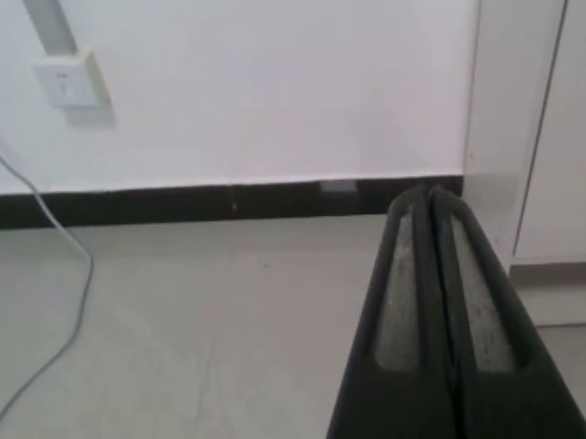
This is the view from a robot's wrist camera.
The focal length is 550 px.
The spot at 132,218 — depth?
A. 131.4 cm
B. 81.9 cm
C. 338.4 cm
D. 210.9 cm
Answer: B
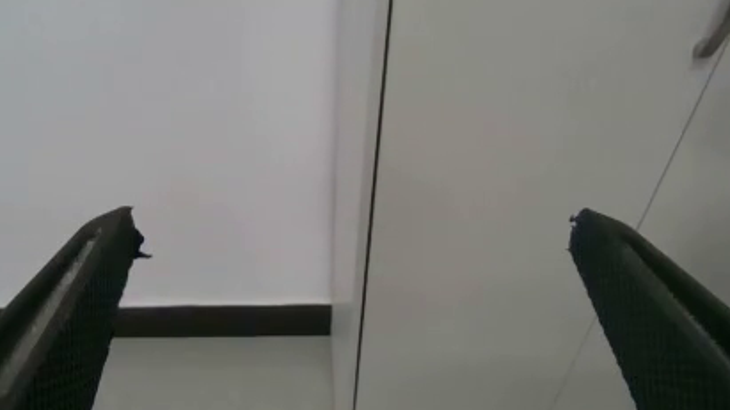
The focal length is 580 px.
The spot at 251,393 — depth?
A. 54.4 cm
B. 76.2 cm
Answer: B
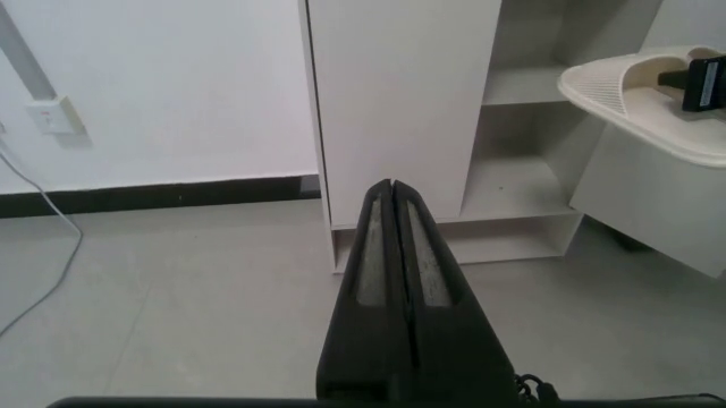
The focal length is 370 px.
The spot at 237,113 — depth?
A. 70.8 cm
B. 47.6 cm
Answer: A
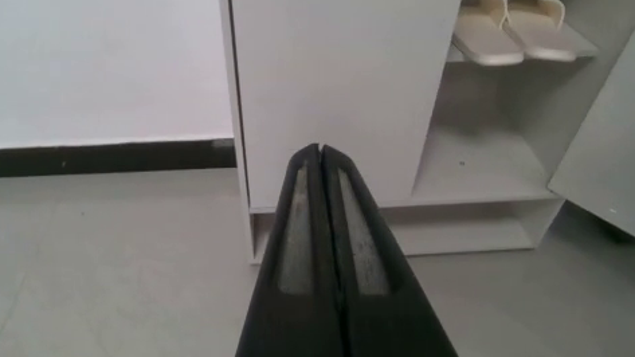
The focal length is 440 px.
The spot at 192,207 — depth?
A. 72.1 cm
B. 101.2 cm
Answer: A
